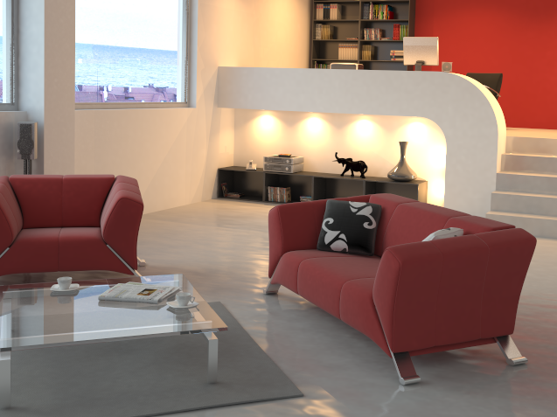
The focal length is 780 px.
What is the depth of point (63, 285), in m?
4.426
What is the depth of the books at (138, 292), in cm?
439.8
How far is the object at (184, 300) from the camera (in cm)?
421.1
